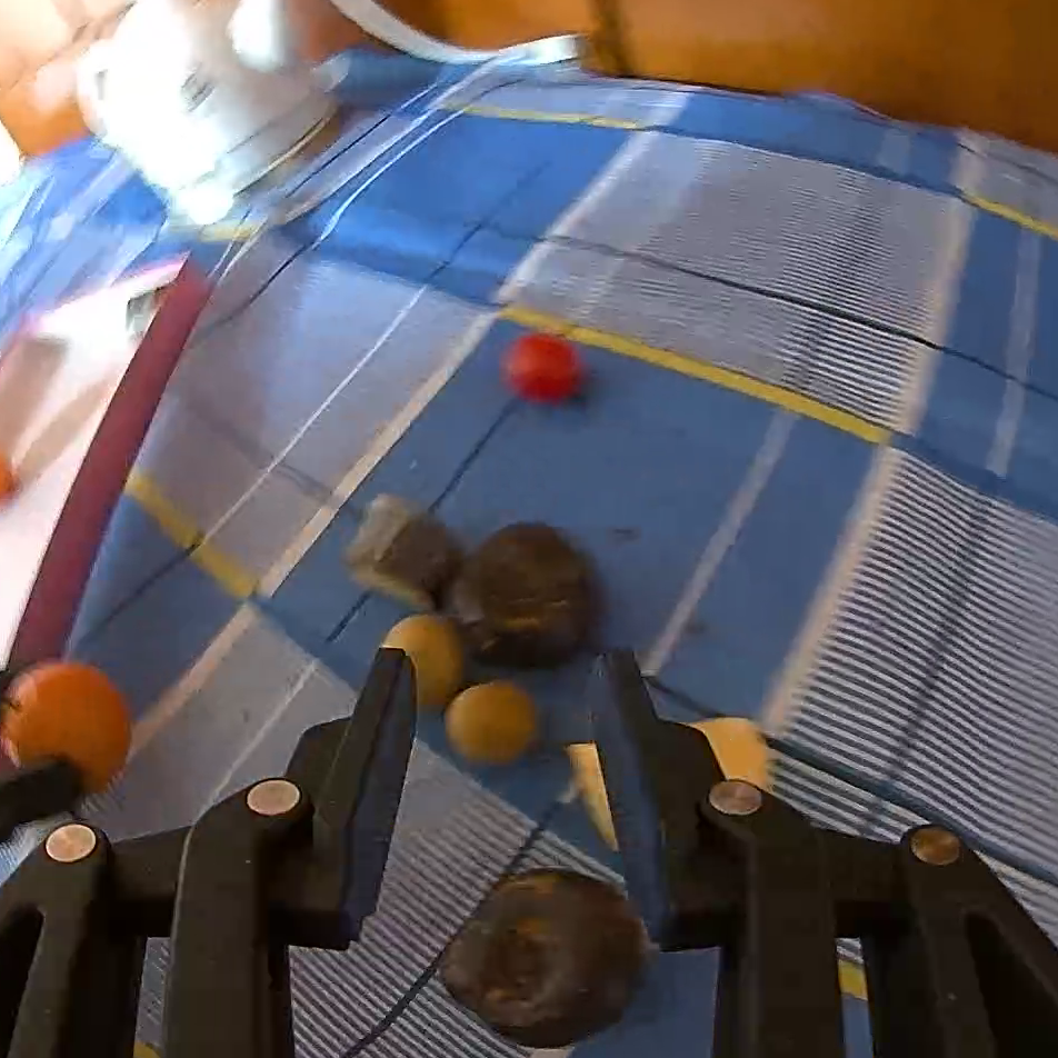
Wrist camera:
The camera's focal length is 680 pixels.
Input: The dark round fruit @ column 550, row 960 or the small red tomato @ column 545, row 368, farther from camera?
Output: small red tomato
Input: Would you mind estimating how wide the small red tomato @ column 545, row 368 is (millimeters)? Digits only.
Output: 28
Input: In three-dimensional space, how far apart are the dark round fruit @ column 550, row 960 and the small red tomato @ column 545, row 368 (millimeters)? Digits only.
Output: 186
